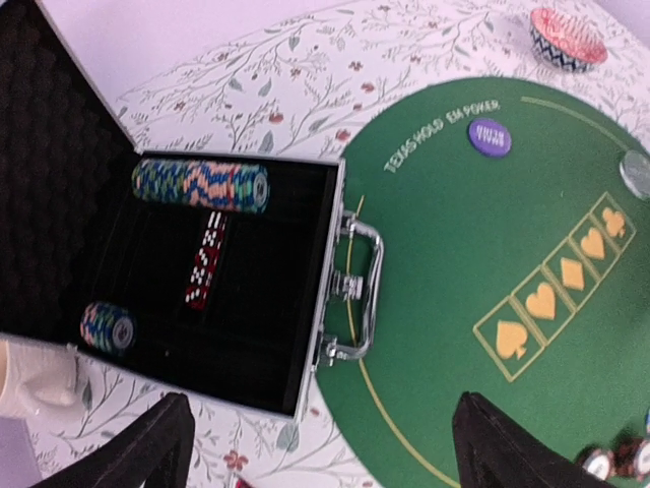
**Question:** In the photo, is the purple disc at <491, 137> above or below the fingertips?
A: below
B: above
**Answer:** B

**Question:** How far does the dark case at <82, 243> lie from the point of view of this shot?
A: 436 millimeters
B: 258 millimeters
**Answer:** B

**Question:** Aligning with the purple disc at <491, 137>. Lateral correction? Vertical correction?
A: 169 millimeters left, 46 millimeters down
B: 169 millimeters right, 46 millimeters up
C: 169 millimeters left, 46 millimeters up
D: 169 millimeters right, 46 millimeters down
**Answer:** B

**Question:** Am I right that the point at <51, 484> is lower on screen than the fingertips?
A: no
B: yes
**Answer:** B

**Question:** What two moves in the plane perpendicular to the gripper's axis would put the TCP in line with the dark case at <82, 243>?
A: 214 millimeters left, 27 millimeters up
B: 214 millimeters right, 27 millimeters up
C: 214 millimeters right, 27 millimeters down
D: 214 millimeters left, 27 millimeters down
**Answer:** D

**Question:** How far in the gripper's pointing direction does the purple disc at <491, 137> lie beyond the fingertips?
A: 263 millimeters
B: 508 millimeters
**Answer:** A

